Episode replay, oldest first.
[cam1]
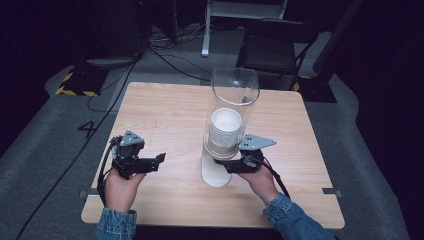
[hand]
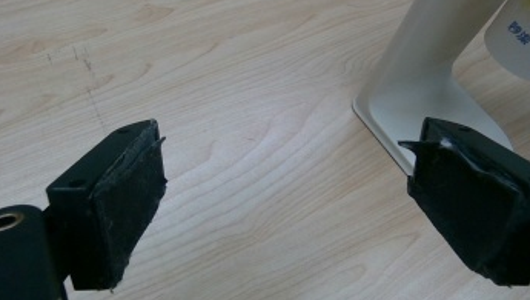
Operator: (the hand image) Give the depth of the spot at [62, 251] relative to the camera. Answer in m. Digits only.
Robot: 0.071
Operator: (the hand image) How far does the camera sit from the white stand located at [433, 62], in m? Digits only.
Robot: 0.262
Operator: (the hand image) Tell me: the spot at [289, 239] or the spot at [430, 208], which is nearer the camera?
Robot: spot at [430, 208]
